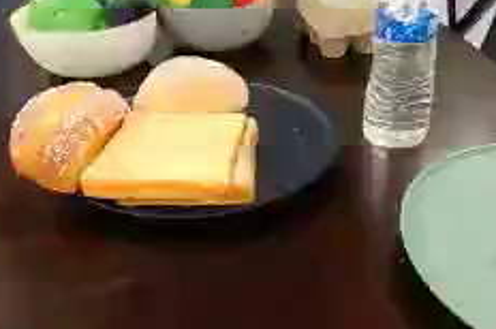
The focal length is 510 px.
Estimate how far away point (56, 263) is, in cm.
35.4
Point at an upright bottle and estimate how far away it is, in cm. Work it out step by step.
Pixel: (403, 54)
Edge pixels: (375, 20), (438, 29)
Apparent span = √((438 − 375)² + (29 − 20)²) = 64 px
True span ≈ 5.2 cm
Distance from the camera = focal length × true span / apparent span = 510 × 5.2 / 64 = 41.4 cm
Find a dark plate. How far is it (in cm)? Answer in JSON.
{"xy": [311, 148], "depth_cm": 46.5}
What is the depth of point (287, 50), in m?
0.667
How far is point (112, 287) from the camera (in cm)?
33.8
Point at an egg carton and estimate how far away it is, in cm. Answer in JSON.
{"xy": [336, 16], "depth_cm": 61.7}
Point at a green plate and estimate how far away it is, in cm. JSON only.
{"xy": [469, 231], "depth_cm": 37.0}
